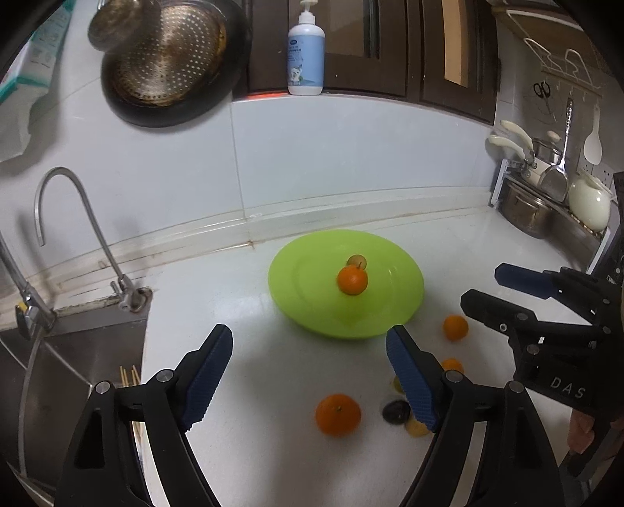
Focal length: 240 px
The image puts pixel (128,166) at a depth of 27.4 cm.
The estimated distance from pixel (127,301) to pixel (238,326) is 18.7 cm.
Looking through the camera, pixel (119,384) is about 20.9 cm away.
Out of pixel (307,314) and pixel (268,177), the one further from the camera is pixel (268,177).
